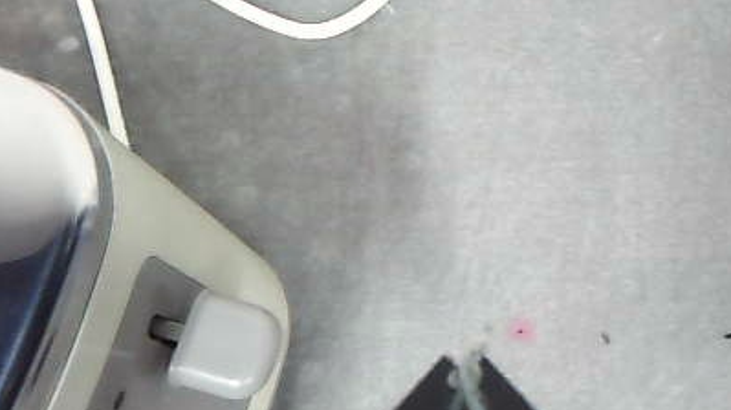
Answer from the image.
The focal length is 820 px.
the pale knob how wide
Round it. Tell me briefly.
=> The pale knob has a width of 1 inch.
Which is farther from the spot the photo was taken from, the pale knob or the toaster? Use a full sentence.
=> In this photo, of the pale knob and the toaster, the more distant one is the pale knob.
